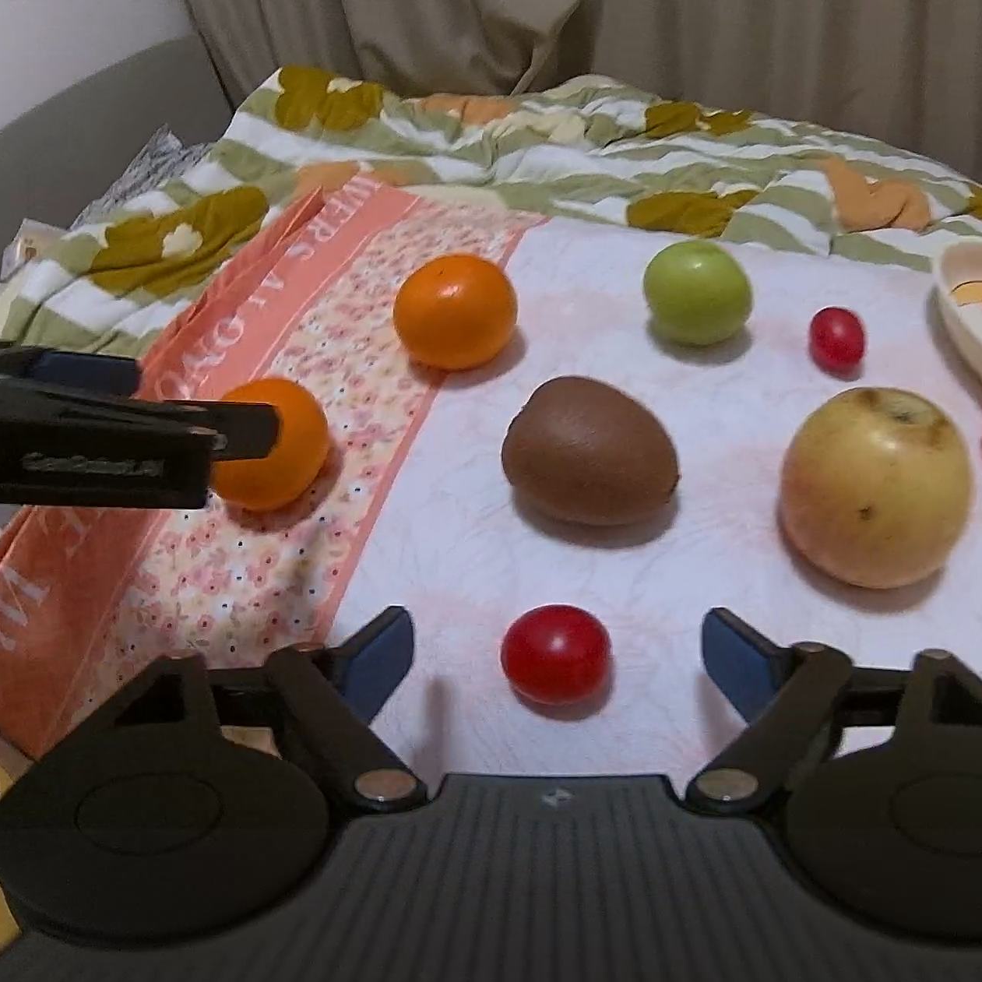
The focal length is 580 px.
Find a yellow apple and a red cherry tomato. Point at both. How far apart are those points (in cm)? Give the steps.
Yellow apple: at (875, 487), depth ≈ 15.9 cm
Red cherry tomato: at (556, 652), depth ≈ 16.2 cm
Difference in the image plane ≈ 10.9 cm
Depth difference = 16.2 − 15.9 = 0.3 cm
Distance = √(difference in the image plane² + depth difference²) = √(10.9² + 0.3²) = 10.9 cm
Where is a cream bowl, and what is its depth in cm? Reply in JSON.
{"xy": [971, 343], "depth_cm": 23.7}
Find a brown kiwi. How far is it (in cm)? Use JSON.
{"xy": [591, 450], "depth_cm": 19.5}
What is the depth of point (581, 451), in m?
0.195
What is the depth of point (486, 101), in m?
0.971
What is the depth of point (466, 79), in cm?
114.6
